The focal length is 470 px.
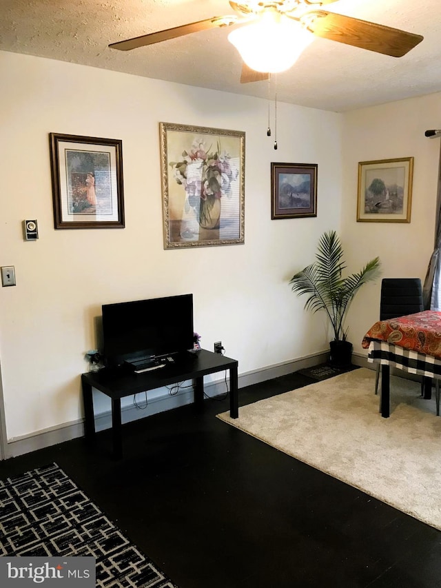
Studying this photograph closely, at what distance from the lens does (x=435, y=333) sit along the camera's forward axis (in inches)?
125

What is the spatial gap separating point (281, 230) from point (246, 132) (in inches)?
38.5

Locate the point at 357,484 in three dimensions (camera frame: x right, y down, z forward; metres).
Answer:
(0.81, 1.13, 2.78)

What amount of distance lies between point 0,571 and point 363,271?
3910mm

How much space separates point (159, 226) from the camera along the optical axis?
3.71 m

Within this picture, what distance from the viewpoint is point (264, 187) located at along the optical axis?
433 cm

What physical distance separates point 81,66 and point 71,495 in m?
2.75

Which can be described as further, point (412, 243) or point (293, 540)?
point (412, 243)

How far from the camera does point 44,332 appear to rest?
3219 mm

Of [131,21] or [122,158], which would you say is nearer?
[131,21]

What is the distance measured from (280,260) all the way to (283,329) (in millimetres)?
690

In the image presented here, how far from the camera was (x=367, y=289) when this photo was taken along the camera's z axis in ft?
16.0

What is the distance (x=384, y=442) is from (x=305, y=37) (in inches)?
103

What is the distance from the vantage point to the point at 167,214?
3721 millimetres

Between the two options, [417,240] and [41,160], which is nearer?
[41,160]

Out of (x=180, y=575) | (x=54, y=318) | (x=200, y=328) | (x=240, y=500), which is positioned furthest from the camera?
(x=200, y=328)

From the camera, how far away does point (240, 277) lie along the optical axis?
4.27 m

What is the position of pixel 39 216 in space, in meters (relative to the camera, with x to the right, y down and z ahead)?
(-1.21, -0.51, 3.12)

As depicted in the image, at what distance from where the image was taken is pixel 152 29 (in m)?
2.59

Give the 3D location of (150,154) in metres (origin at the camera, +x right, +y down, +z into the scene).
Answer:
(-0.54, -1.06, 3.58)

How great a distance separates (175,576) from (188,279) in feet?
7.54

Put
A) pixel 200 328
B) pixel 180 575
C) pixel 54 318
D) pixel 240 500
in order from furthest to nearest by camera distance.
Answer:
pixel 200 328
pixel 54 318
pixel 240 500
pixel 180 575

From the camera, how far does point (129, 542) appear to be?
2.30 m
